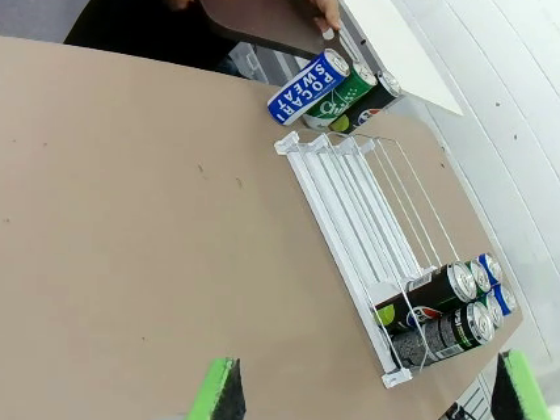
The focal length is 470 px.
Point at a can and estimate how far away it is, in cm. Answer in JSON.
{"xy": [323, 74], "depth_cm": 65.8}
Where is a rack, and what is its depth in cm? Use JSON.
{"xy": [358, 179], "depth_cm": 80.6}
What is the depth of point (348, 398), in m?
0.554
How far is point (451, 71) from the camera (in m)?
2.105
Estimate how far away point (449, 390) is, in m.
0.724
